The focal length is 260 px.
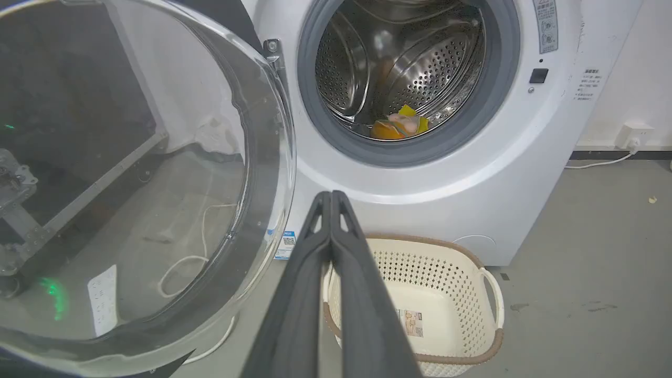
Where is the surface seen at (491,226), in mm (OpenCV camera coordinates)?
(341, 95, 552)

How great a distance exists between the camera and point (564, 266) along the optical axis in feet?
2.13

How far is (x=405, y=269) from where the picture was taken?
0.61 metres

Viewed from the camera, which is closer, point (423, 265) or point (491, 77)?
point (491, 77)

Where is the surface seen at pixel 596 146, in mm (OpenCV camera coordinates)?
(1050, -146, 981)

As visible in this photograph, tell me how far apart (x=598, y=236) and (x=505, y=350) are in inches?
19.80

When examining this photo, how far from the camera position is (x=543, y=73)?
381 mm

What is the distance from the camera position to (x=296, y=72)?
0.42m

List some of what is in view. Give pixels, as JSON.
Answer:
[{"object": "door", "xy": [132, 174]}]

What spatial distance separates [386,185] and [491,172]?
196 mm

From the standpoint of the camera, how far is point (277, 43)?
393 mm

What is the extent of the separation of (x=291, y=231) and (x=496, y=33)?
53.2 centimetres

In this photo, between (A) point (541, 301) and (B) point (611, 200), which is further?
(B) point (611, 200)

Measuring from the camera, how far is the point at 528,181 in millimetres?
476

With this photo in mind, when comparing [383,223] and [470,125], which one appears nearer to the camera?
[470,125]

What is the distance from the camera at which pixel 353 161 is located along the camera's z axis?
509 millimetres

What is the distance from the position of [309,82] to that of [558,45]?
376 mm

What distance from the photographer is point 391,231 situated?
0.59m
